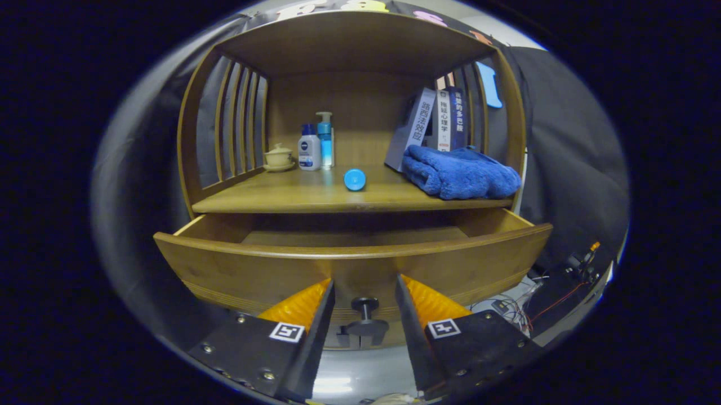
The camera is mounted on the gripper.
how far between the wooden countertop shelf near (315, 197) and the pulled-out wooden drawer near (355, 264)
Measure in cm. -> 13.6
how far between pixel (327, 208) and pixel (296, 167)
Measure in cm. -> 35.1
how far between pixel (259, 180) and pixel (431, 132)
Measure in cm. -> 41.8
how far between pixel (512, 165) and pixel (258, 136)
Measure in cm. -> 58.8
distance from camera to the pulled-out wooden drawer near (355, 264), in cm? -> 13.5
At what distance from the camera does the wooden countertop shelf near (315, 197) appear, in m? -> 0.238
